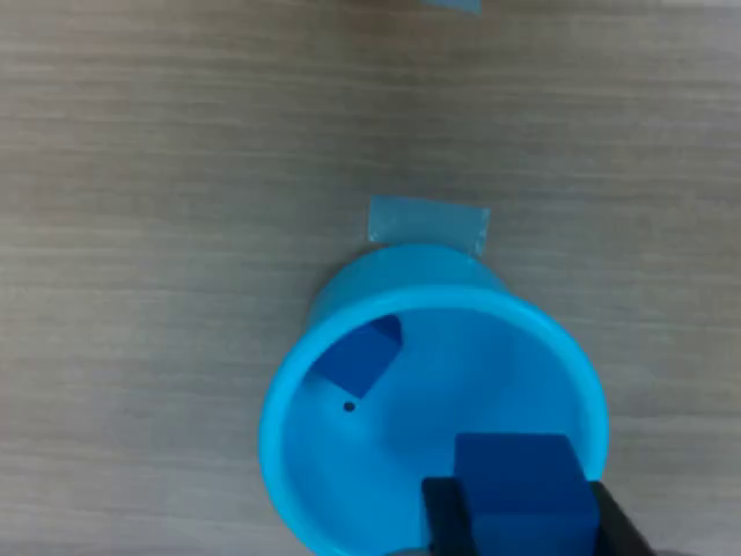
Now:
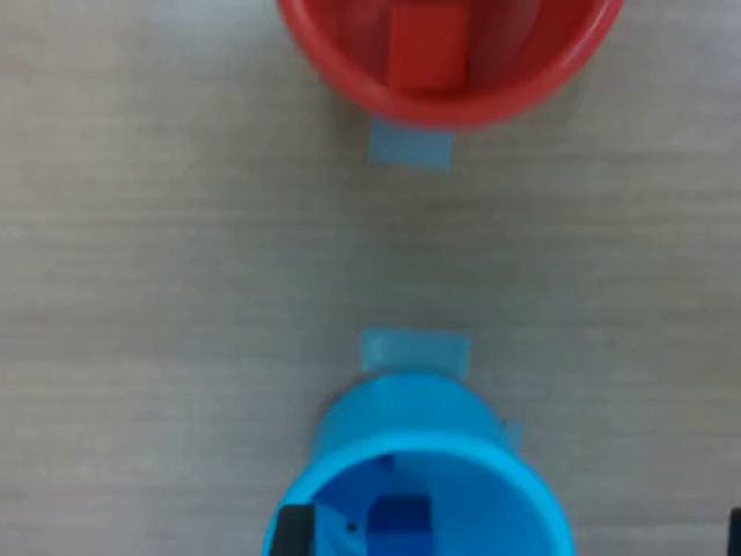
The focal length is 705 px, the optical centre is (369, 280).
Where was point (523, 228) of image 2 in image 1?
[551, 87]
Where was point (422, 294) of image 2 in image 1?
[434, 159]
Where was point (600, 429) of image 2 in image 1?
[612, 314]
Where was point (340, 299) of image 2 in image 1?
[345, 160]
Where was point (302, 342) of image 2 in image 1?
[301, 207]
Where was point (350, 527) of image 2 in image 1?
[347, 406]
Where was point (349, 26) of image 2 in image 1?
out of view
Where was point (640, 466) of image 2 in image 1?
[650, 354]
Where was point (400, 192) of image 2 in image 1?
[417, 38]
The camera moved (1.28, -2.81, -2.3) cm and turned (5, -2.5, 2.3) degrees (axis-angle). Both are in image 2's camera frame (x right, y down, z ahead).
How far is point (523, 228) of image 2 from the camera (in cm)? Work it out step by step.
Match in image 1: (551, 87)
Lens distortion: small
Without the rotation = (551, 87) rotated by (-5, 2.5, -2.3) degrees = (574, 142)
Disparity in y = 142 − 228 = -86 px
Pixels from centre = 142 − 280 = -138 px
Depth = (focal length × move down − pixels from centre × move ahead) / disparity = (705 × (-2.81) − (-138) × (-2.3)) / (-86) = (-1981.05 − 317.4) / (-86) = -2298.45 / (-86) = 26.7 cm
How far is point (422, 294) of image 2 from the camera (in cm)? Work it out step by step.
Match in image 1: (434, 159)
Lens distortion: small
Without the rotation = (434, 159) rotated by (-5, 2.5, -2.3) degrees = (461, 218)
Disparity in y = 218 − 294 = -76 px
Pixels from centre = 218 − 280 = -62 px
Depth = (focal length × move down − pixels from centre × move ahead) / disparity = (705 × (-2.81) − (-62) × (-2.3)) / (-76) = (-1981.05 − 142.6) / (-76) = -2123.65 / (-76) = 27.9 cm
